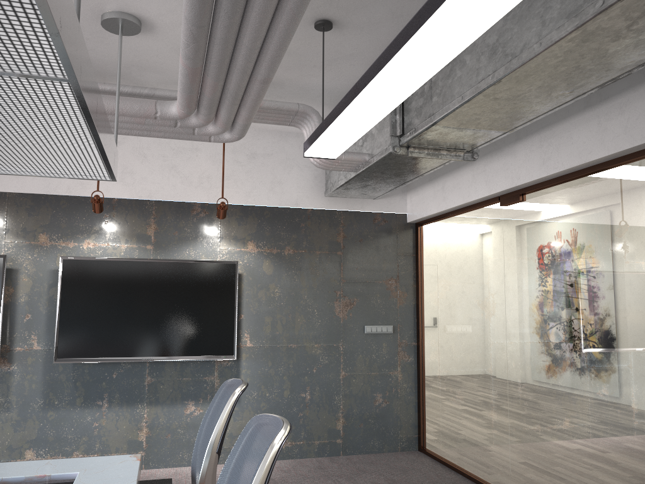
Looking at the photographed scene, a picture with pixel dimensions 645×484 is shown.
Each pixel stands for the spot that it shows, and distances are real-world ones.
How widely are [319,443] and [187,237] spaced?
246 cm

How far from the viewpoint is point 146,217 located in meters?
5.43

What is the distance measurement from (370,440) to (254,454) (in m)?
4.42

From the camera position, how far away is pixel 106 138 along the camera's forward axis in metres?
2.84

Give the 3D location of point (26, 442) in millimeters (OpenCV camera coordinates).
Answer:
(-2621, 1772, 4950)

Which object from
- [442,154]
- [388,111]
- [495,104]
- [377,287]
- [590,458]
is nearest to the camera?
[388,111]

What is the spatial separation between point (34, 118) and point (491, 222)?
3.62 meters

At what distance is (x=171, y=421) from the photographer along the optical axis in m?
5.30

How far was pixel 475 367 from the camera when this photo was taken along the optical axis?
4.96 metres

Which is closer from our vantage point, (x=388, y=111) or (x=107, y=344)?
(x=388, y=111)

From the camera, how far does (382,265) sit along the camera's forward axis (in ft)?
19.8

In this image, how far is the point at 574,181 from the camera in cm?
384

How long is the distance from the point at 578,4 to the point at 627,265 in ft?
5.65

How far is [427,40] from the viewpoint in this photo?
6.40 ft

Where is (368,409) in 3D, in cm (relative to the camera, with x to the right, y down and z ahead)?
(48, 175, 583)

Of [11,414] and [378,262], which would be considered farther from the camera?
[378,262]

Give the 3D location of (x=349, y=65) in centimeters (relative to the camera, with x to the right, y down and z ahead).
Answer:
(21, -135, 427)

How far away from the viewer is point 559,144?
3806 millimetres

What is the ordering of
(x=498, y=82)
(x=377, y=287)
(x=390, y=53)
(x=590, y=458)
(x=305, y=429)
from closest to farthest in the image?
1. (x=390, y=53)
2. (x=498, y=82)
3. (x=590, y=458)
4. (x=305, y=429)
5. (x=377, y=287)

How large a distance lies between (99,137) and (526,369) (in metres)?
3.41

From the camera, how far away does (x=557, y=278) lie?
13.0 ft

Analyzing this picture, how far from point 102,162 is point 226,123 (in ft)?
3.49

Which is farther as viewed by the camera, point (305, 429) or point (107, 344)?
point (305, 429)
